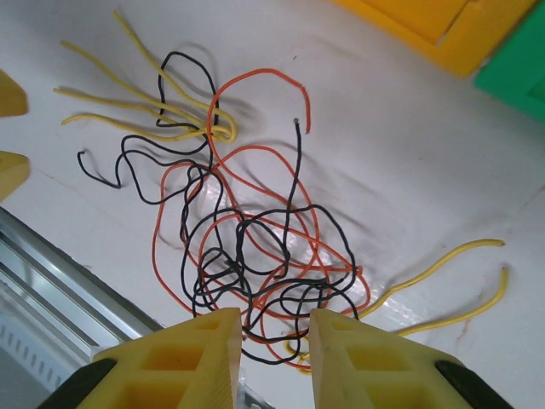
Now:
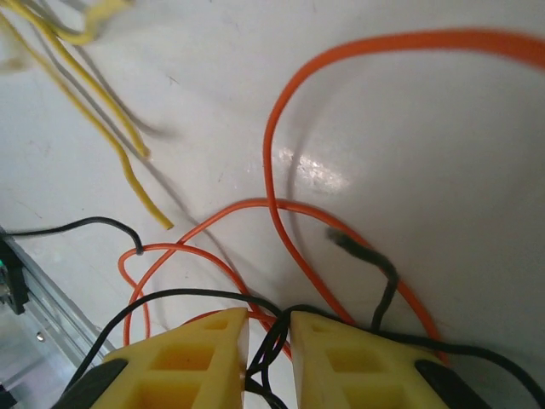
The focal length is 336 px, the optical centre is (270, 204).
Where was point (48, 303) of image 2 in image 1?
[19, 263]
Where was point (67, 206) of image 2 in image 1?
[91, 164]
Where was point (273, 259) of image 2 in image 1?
[249, 174]
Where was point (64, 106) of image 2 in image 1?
[118, 96]
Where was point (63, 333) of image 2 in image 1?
[26, 293]
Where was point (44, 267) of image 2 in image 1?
[34, 224]
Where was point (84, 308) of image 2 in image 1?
[76, 251]
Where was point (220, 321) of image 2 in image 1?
on the gripper
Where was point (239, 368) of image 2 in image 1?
on the gripper
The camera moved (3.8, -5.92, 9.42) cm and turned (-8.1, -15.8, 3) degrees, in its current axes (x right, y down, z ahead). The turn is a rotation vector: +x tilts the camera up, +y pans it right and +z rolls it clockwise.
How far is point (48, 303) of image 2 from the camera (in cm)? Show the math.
Match in image 1: (19, 263)
Lens distortion: small
Corrected for the turn = (19, 263) rotated by (8.1, 15.8, -3) degrees = (145, 219)
Shift in x = 145 - 48 = 97 px
Pixels from centre = 145 - 270 = -125 px
Depth = (focal length * move right - pixels from centre * move ahead) / shift = (336 * 3.8 - (-125) * 9.42) / 97 = (1276.8 - (-1177.5)) / 97 = 2454.3 / 97 = 25.3 cm
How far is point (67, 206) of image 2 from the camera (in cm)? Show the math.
Match in image 1: (91, 164)
Lens distortion: small
Corrected for the turn = (91, 164) rotated by (8.1, 15.8, -3) degrees = (192, 127)
Shift in x = 192 - 67 = 125 px
Pixels from centre = 192 - 270 = -78 px
Depth = (focal length * move right - pixels from centre * move ahead) / shift = (336 * 3.8 - (-78) * 9.42) / 125 = (1276.8 - (-734.76)) / 125 = 2011.56 / 125 = 16.1 cm
